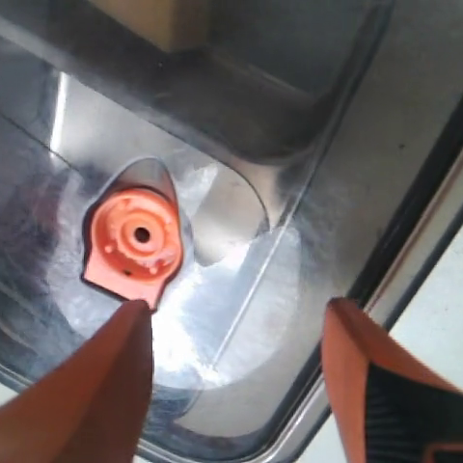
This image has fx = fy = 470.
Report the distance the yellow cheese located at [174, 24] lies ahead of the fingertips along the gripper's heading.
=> ~10 centimeters.
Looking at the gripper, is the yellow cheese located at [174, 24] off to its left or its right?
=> Left.
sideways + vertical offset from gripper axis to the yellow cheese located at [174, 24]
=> Left: 2 centimeters, then up: 7 centimeters.
